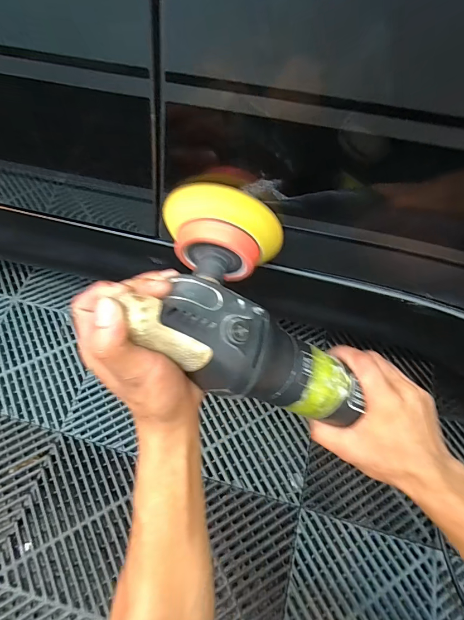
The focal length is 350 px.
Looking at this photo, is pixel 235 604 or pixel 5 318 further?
pixel 5 318

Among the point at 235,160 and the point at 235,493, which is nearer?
the point at 235,160

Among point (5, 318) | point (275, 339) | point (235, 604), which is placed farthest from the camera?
point (5, 318)

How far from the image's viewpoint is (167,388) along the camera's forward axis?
9.41 inches

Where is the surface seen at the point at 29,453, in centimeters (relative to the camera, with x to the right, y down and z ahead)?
(-32.0, 22.6, 55.2)

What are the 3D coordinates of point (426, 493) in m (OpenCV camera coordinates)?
(0.163, 0.154, 0.293)

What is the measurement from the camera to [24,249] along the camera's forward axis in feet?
1.576

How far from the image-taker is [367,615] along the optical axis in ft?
1.551

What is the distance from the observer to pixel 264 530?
1.690ft

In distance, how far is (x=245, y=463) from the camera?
0.554 metres

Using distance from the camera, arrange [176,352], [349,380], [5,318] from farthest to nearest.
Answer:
1. [5,318]
2. [349,380]
3. [176,352]

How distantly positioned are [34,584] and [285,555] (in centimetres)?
34.5

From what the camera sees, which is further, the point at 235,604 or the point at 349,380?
the point at 235,604

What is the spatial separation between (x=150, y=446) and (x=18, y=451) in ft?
1.375

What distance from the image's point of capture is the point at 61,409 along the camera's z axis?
579mm

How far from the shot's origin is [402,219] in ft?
1.260

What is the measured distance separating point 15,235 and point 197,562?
445 mm

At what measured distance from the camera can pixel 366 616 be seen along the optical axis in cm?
47.2

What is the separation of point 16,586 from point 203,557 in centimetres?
37.6

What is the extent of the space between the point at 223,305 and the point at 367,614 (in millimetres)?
505

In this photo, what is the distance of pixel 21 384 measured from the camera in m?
0.594

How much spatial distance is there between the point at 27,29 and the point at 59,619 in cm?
99.2

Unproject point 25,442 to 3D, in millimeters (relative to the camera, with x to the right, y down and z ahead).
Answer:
(-328, 210, 556)
